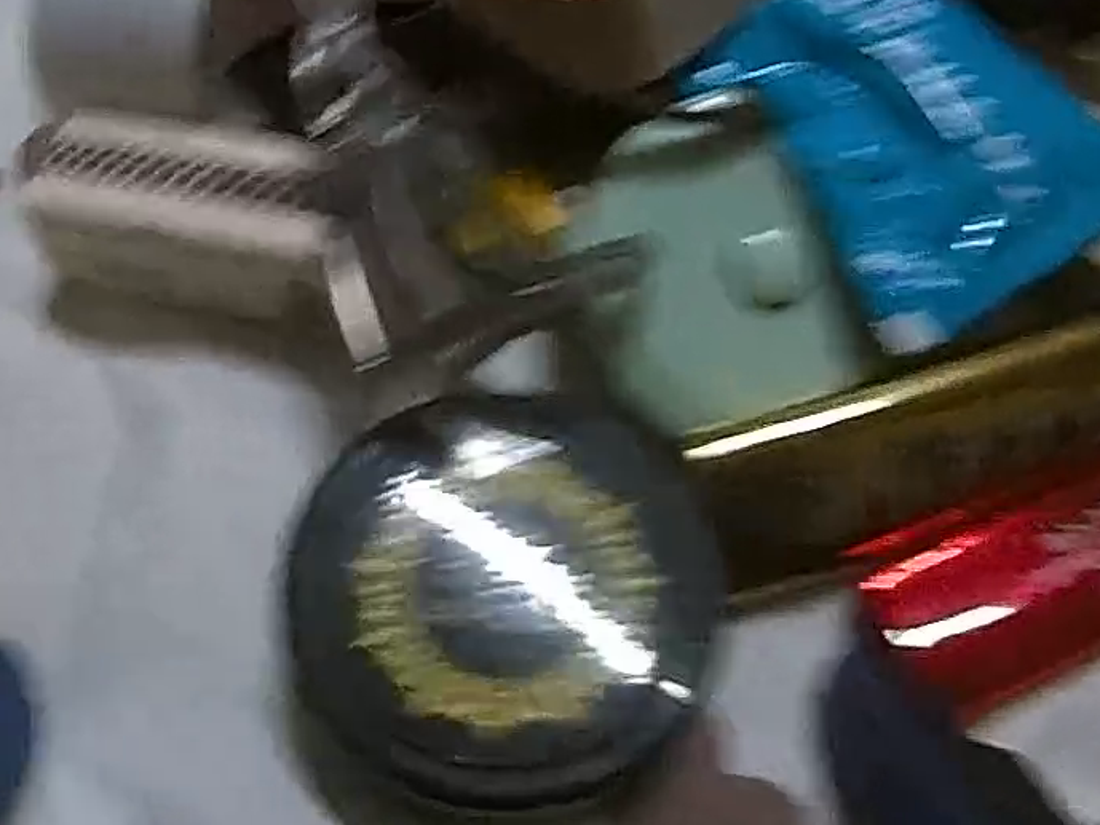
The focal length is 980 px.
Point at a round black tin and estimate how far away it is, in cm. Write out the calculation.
Location: (508, 599)
Edges: (283, 599), (728, 606)
Size in pixels = √((728 − 283)² + (606 − 599)²) = 445 px
Physical size ≈ 4.6 cm
Depth = focal length × physical size / size in pixels = 980 × 4.6 / 445 = 10.1 cm
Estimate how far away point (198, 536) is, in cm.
12.2
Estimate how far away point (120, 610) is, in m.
0.117
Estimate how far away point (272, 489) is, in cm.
12.5
